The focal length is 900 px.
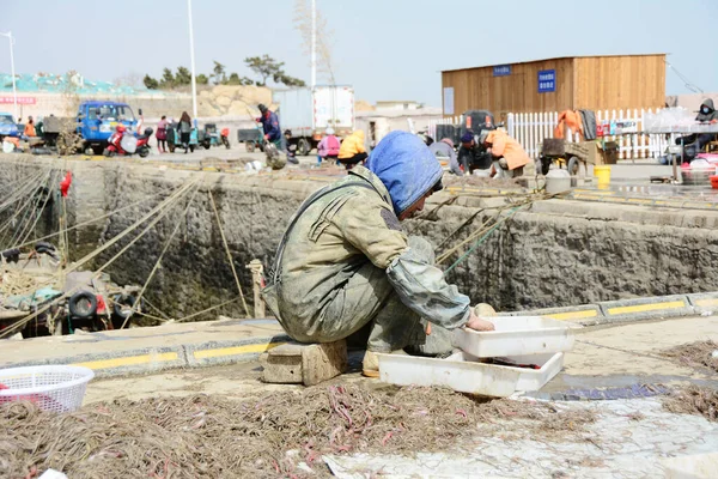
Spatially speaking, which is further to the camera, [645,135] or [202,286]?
[645,135]

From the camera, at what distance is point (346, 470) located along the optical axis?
120 inches

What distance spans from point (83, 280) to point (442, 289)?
35.9ft

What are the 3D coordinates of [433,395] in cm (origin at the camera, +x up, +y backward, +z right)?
(-65, -375, 31)

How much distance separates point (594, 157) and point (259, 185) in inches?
218

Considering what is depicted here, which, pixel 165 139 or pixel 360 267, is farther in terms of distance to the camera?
pixel 165 139

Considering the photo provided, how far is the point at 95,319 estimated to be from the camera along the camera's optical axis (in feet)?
41.8

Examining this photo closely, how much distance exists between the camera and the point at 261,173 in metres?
15.2

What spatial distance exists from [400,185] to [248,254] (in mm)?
9959

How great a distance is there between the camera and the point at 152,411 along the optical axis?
354 centimetres

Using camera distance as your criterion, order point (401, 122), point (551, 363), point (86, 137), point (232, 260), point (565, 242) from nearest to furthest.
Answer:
point (551, 363)
point (565, 242)
point (232, 260)
point (86, 137)
point (401, 122)

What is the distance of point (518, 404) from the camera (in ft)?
12.1

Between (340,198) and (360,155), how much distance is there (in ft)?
33.4

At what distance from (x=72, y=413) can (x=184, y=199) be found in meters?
13.2

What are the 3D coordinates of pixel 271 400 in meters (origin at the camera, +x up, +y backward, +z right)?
(-0.67, -3.73, -0.37)

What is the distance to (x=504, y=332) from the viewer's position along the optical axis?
12.9ft

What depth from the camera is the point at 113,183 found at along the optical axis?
19734 millimetres

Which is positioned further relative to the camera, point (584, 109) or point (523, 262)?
point (584, 109)

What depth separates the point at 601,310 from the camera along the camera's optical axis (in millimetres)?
5875

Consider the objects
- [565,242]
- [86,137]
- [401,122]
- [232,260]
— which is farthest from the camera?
[401,122]

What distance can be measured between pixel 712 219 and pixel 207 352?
4.62 meters

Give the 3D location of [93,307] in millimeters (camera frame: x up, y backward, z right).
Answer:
(-934, -12375, -3660)

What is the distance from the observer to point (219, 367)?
16.2 feet
